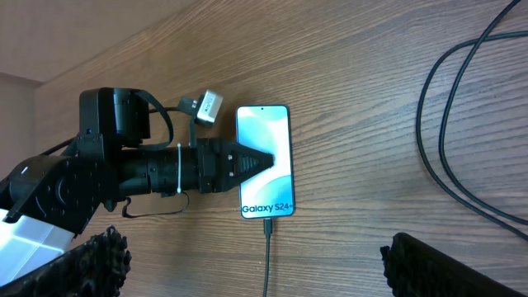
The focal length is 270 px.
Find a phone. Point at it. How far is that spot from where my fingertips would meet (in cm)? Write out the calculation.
Where the fingertips would meet: pixel (261, 245), depth ≈ 9.5 cm
Phone: pixel (262, 120), depth ≈ 39.4 cm
Forward = object depth − fingertip depth = 39.4 − 9.5 = 29.9 cm
Right of the fingertips ≈ 0.2 cm
Down from the fingertips ≈ -7.3 cm
Straight-line distance = √(forward² + right² + down²) = √(29.9² + 0.2² + (-7.3)²) = 30.8 cm
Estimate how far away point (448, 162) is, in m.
0.296
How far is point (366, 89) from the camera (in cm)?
34.1
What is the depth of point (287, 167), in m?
0.380
